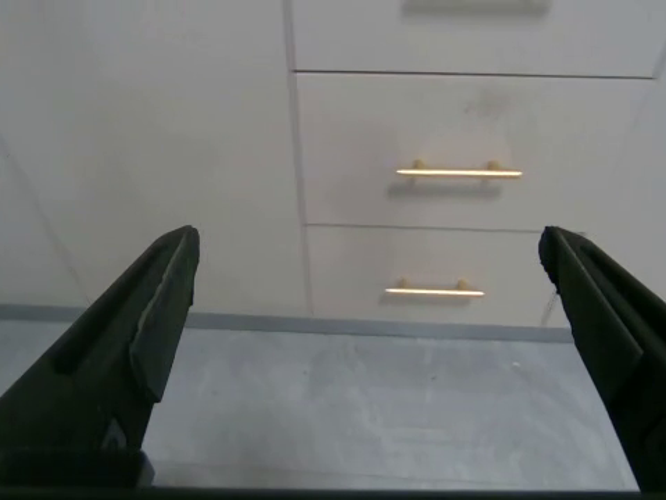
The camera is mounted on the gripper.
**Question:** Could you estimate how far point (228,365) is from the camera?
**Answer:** 82.7 centimetres

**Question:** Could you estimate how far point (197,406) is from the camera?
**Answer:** 77.2 centimetres

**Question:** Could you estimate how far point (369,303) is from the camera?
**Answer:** 76.1 centimetres

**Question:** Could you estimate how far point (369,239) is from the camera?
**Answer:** 66.5 centimetres

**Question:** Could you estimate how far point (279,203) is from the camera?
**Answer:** 63.4 centimetres

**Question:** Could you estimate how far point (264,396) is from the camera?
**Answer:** 77.7 centimetres

